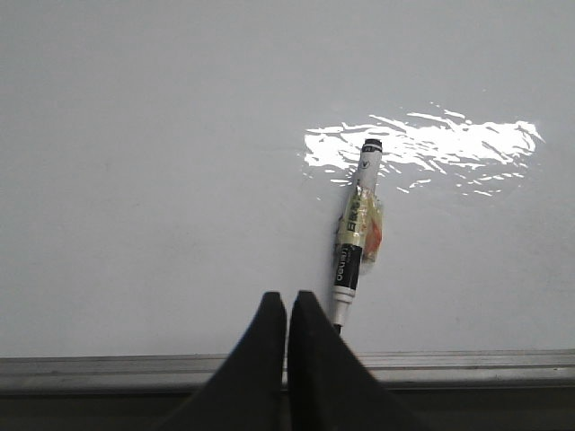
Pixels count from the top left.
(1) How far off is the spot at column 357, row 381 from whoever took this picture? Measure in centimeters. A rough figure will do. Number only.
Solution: 7
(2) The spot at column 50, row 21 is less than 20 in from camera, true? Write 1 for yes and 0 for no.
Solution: 1
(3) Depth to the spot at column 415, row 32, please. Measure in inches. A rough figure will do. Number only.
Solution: 15
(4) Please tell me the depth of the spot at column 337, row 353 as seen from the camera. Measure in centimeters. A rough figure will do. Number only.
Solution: 8
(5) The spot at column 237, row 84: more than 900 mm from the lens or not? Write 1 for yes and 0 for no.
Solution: 0
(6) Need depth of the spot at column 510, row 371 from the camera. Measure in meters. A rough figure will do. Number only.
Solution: 0.28
